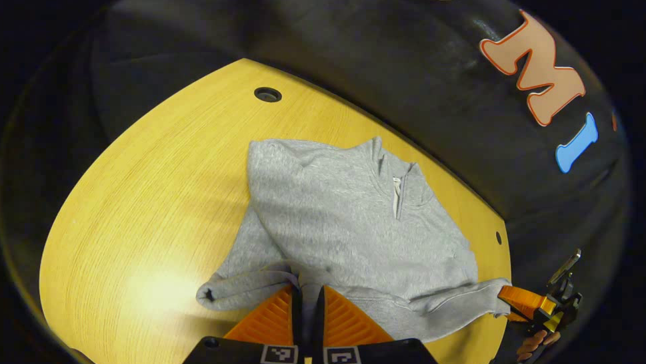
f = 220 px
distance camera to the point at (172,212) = 189 millimeters
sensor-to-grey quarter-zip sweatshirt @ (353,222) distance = 258 millimeters
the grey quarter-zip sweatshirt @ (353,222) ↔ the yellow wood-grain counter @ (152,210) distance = 242 millimeters
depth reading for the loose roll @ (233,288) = 158 millimeters
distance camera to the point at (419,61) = 301 millimeters
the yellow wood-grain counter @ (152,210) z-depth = 179 millimeters
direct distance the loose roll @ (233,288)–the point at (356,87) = 430 millimeters
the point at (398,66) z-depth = 324 millimeters
